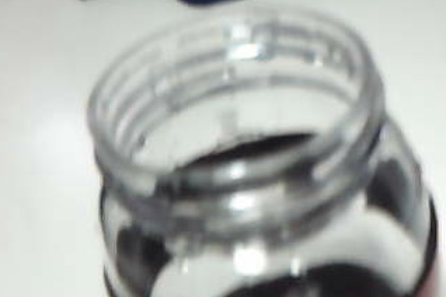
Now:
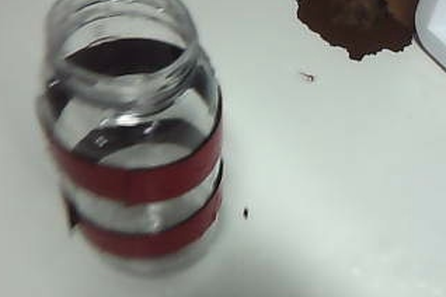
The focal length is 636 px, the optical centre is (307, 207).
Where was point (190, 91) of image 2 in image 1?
[365, 205]
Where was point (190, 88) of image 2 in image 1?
[365, 199]
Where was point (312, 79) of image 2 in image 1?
out of view
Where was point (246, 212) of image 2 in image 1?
out of view
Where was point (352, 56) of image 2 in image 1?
out of view
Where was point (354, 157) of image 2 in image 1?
out of view
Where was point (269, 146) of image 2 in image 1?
out of view
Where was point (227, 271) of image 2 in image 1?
out of view
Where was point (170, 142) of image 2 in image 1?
out of view
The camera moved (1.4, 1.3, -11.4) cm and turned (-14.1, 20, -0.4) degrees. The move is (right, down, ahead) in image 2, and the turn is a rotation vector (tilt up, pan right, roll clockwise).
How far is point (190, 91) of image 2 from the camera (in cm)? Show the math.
In image 1: (365, 205)
Lens distortion: small
With the camera's turn undone = (365, 205) rotated by (14.1, -20, 0.4) degrees = (137, 41)
Disparity in x = 137 - 190 = -53 px
Pixels from centre = 137 - 307 = -170 px
Depth = (focal length * move right - pixels from centre * move ahead) / disparity = (636 * 1.4 - (-170) * (-11.4)) / (-53) = (890.4 - 1938) / (-53) = -1047.6 / (-53) = 19.8 cm
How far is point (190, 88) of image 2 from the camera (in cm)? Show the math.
In image 1: (365, 199)
Lens distortion: small
With the camera's turn undone = (365, 199) rotated by (14.1, -20, 0.4) degrees = (137, 34)
Disparity in y = 34 - 88 = -54 px
Pixels from centre = 34 - 207 = -173 px
Depth = (focal length * move down - pixels from centre * move ahead) / disparity = (636 * 1.3 - (-173) * (-11.4)) / (-54) = (826.8 - 1972.2) / (-54) = -1145.4 / (-54) = 21.2 cm
